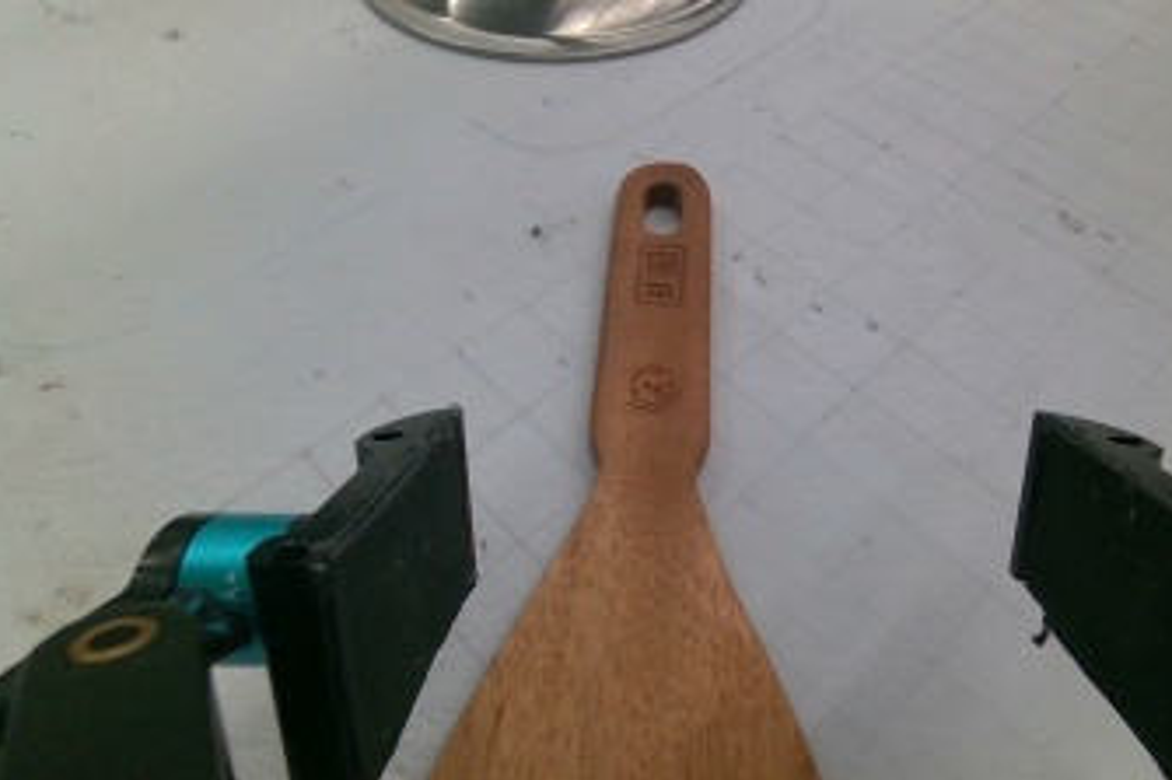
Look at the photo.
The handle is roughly 24 millimetres across.
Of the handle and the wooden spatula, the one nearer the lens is the wooden spatula.
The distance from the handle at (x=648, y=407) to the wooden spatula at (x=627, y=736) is 65 millimetres.
